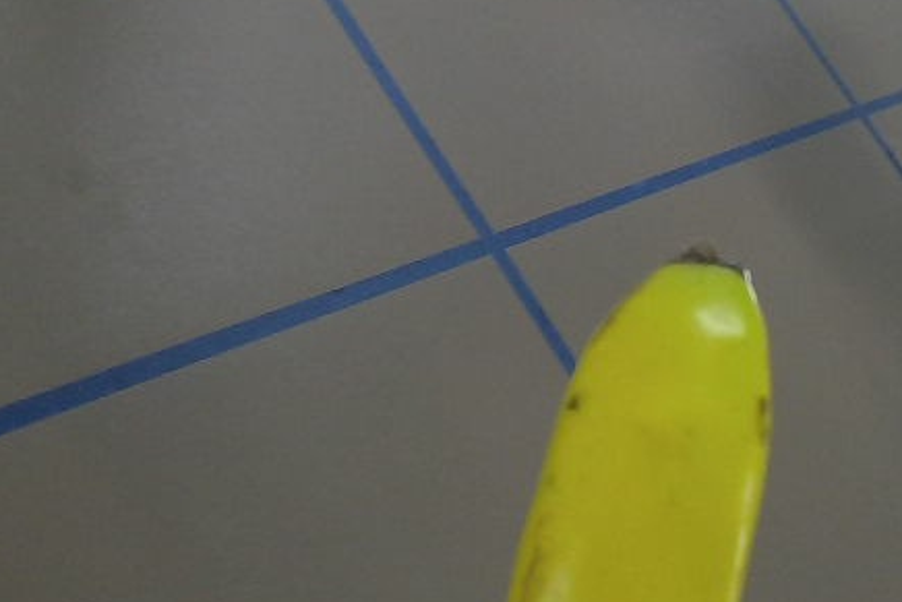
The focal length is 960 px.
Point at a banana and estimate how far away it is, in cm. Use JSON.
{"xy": [636, 549], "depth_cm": 13.0}
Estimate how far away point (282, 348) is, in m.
0.42
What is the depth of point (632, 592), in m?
0.13
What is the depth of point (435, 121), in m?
0.52
